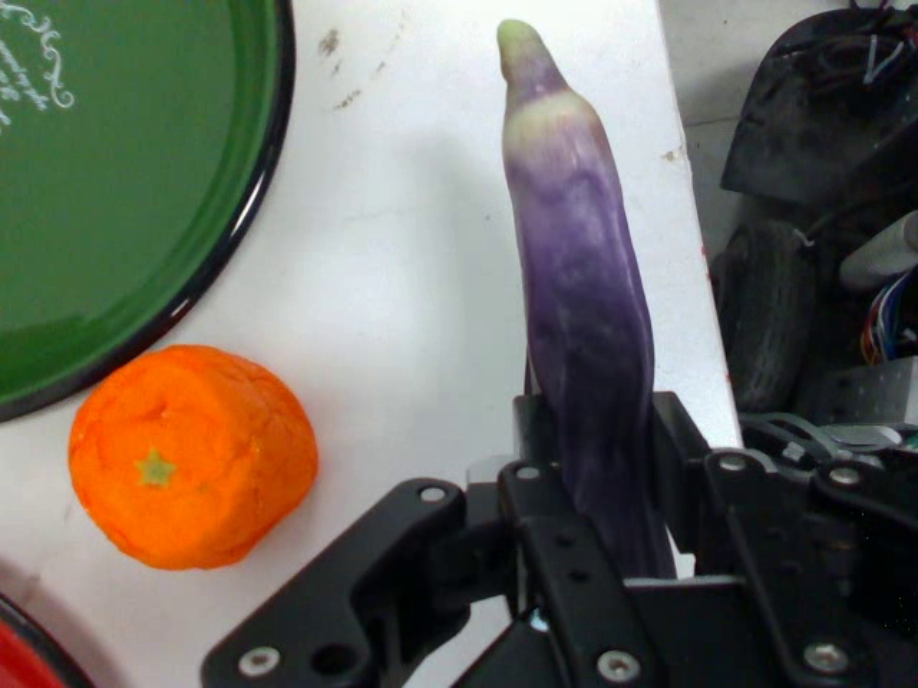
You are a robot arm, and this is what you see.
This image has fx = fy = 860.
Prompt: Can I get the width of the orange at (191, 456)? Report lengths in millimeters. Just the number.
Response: 66

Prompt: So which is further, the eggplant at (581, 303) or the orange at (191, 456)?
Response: orange

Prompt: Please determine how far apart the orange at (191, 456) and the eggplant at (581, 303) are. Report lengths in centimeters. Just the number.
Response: 11.0

